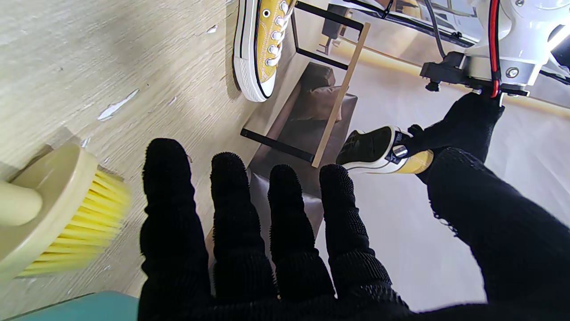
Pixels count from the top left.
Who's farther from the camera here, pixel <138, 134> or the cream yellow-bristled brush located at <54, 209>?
pixel <138, 134>

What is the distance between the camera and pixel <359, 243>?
4.0 inches

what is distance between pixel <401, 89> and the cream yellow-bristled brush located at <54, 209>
36.3 inches

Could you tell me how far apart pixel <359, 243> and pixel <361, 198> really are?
20.7 inches

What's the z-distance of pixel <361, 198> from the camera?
23.8 inches

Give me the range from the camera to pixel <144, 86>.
8.3 inches

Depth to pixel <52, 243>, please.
6.0 inches

